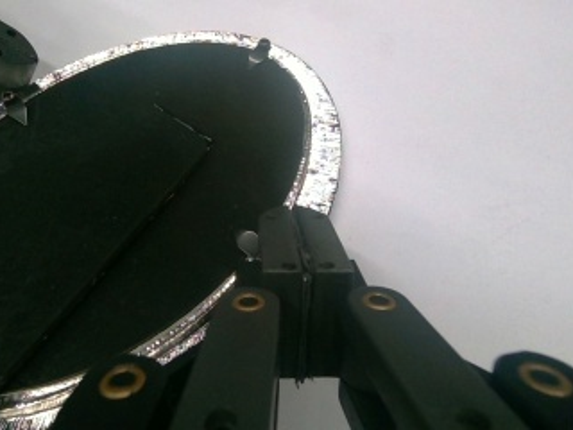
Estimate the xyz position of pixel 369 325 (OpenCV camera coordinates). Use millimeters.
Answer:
(13, 18, 64)

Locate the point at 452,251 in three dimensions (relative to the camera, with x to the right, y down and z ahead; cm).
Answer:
(5.2, 1.2, 12.8)

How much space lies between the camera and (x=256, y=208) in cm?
10.0

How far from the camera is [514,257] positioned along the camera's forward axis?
129 millimetres

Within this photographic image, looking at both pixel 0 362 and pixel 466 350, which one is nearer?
pixel 0 362

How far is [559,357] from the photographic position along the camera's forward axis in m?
0.114

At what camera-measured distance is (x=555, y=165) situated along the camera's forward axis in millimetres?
151

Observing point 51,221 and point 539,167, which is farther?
point 539,167

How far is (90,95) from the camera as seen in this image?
0.127 m

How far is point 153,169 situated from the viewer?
104 millimetres

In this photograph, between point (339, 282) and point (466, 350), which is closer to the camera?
point (339, 282)

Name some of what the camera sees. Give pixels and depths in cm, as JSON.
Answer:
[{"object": "black stand leg", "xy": [54, 233], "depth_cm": 9.1}]

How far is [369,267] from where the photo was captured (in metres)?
0.122

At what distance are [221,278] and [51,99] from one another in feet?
0.302

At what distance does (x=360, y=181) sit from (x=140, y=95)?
8.1 cm

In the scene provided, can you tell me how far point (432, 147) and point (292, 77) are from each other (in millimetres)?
59

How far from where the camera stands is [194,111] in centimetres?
12.2

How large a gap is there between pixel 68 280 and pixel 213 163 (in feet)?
0.155
